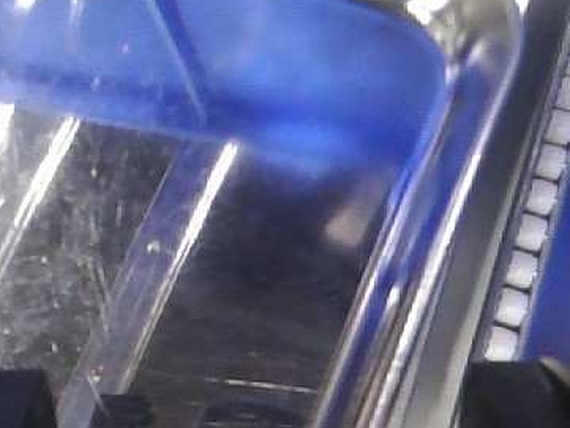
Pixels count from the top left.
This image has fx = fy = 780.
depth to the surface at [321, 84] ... 24.8 centimeters
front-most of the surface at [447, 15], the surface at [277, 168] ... The surface at [447, 15]
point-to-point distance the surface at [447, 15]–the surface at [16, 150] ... 15.7 centimeters
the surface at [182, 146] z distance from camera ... 27.7 centimeters
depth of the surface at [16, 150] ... 27.8 centimeters
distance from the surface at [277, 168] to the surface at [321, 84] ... 3.9 centimeters
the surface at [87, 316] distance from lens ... 26.0 centimeters
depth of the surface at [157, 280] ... 26.1 centimeters
